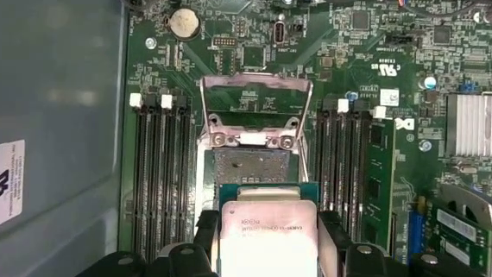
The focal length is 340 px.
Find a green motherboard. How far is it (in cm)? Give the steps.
Position in the image: (377, 69)
Endpoints: (124, 120), (454, 125)
Size in the image = sqrt((454 - 124)**2 + (125 - 120)**2) = 330 px
Physical size ~ 22.7 cm
Depth = focal length * physical size / size in the image = 340 * 22.7 / 330 = 23.4 cm
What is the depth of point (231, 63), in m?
0.239
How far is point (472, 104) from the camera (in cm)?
23.0
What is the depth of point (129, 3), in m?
0.222
